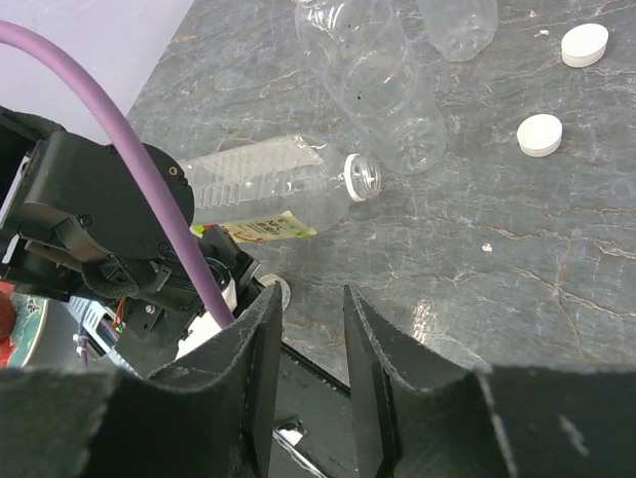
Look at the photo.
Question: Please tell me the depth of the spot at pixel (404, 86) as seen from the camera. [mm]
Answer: The spot at pixel (404, 86) sits about 280 mm away.

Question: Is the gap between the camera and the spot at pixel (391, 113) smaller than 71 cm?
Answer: Yes.

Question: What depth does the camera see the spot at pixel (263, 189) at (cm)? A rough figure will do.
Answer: The spot at pixel (263, 189) sits about 35 cm away.

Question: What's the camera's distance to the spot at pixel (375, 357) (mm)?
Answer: Approximately 84 mm.

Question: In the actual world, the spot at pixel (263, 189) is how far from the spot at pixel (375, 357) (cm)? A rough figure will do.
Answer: I'd say 28 cm.

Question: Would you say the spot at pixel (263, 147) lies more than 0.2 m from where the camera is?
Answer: Yes.

